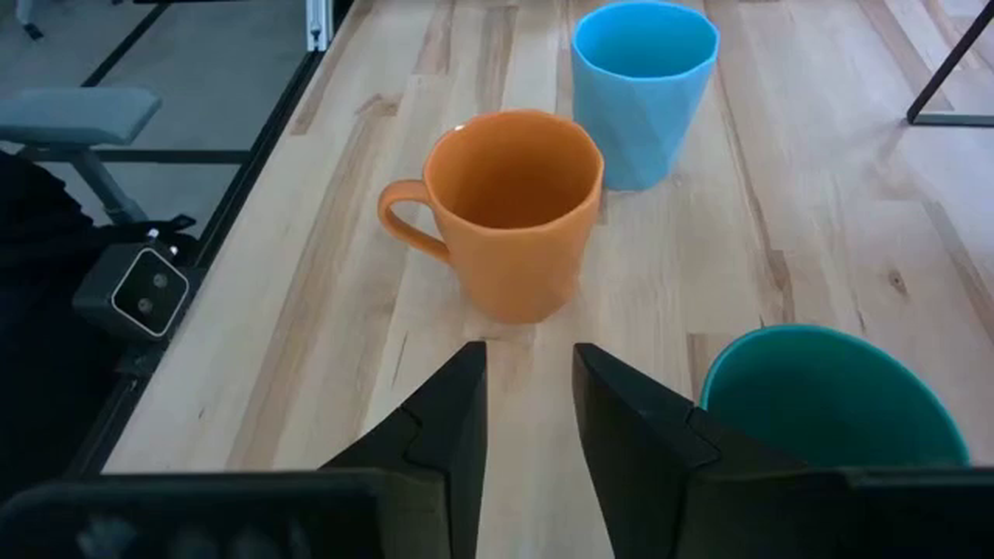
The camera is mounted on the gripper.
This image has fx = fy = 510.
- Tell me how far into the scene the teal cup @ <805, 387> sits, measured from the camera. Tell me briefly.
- The camera is 7.6 in from the teal cup @ <805, 387>.
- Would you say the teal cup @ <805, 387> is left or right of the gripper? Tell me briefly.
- The answer is right.
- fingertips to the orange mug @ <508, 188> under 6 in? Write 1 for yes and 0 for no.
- 0
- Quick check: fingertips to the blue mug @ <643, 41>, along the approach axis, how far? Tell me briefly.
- The blue mug @ <643, 41> is 10.7 in ahead.
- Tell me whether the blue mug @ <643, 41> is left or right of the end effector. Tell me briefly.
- The answer is right.
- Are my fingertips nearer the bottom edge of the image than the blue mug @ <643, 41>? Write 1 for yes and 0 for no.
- 1.
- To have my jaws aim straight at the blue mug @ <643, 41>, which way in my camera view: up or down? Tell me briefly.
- Up, toward the blue mug @ <643, 41>.
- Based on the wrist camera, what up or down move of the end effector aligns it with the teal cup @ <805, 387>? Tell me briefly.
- Target offset 2.0 in down.
